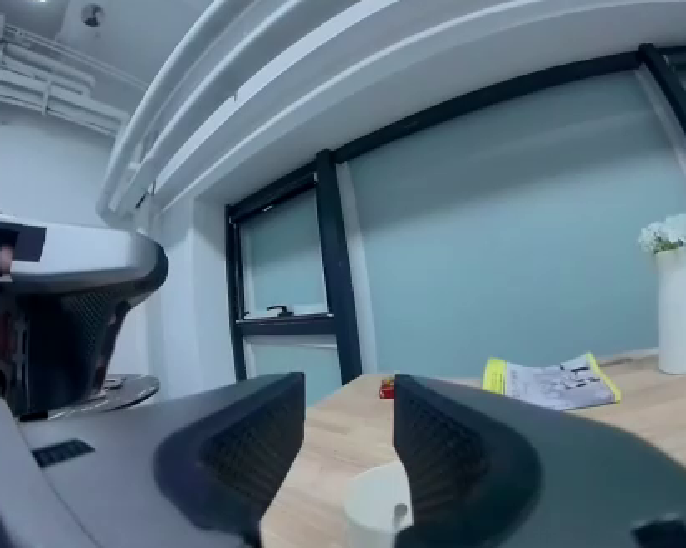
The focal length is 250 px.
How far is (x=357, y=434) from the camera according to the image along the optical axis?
41.6cm

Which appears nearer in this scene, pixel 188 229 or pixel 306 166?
pixel 306 166

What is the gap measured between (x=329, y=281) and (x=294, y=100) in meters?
0.887

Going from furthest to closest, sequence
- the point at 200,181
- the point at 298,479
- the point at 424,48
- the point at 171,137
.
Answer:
the point at 200,181 → the point at 171,137 → the point at 424,48 → the point at 298,479

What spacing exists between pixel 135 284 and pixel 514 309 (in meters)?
1.031

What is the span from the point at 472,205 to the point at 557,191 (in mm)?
334

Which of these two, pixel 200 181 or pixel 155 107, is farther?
pixel 200 181

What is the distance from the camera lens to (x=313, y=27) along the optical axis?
662mm

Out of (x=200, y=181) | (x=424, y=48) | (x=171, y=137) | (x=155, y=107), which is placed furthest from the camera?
(x=200, y=181)

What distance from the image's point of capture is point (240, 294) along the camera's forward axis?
161.5 cm

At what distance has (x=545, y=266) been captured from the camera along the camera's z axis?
753mm

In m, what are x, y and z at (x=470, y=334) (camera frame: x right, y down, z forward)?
(0.497, 0.243, 0.900)

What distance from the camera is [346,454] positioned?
0.357m

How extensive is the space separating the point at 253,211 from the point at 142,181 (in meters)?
0.873

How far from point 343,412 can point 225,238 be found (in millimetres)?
1508

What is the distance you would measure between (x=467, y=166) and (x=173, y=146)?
5.063ft

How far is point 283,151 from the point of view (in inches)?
45.87

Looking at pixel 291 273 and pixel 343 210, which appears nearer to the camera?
pixel 343 210

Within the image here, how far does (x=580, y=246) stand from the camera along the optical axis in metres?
0.680

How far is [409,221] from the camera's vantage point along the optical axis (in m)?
1.047

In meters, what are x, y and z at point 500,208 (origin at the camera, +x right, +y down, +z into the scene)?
(0.609, -0.247, 0.840)

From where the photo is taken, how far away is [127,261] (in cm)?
9.9

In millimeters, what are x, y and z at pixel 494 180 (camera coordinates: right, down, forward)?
(599, -366, 850)
